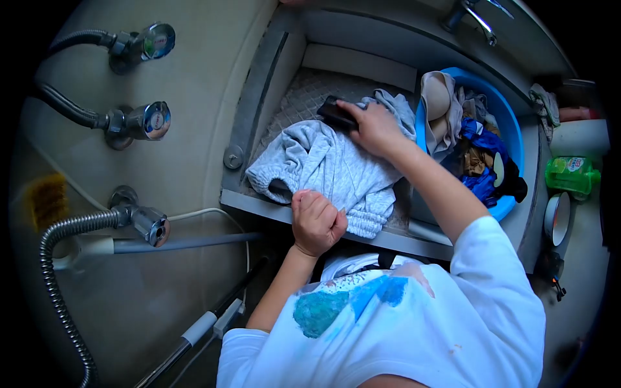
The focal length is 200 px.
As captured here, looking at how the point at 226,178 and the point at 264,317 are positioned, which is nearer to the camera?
the point at 264,317

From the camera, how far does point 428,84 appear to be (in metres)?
0.285

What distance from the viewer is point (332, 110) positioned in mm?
369

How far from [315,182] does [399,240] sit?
0.620 ft

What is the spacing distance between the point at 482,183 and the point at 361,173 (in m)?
0.320

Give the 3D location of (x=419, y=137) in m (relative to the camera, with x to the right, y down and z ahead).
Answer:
(0.218, -0.130, 0.352)

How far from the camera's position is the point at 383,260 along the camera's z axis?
0.331m

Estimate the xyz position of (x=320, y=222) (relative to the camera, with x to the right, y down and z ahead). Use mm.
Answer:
(10, 33, 293)

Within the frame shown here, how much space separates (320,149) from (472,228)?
281mm

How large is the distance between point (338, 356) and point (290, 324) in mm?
81

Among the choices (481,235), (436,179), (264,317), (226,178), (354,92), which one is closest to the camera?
(481,235)

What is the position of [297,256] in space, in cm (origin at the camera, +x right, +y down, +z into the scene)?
(-2.8, 9.8, 34.1)

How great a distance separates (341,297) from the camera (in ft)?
0.800

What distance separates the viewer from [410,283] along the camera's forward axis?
207 mm

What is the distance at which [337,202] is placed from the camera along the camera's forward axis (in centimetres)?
33.3

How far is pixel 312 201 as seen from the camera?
0.997 ft

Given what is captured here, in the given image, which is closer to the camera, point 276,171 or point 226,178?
point 276,171

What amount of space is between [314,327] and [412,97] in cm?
58.4

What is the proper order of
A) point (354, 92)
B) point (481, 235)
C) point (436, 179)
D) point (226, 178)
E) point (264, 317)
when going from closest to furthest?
point (481, 235)
point (436, 179)
point (264, 317)
point (226, 178)
point (354, 92)

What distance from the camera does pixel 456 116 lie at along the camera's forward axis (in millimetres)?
336

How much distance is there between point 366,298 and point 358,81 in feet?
1.674

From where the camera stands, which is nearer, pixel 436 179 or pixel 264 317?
pixel 436 179

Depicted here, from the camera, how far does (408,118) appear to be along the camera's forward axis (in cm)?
37.2
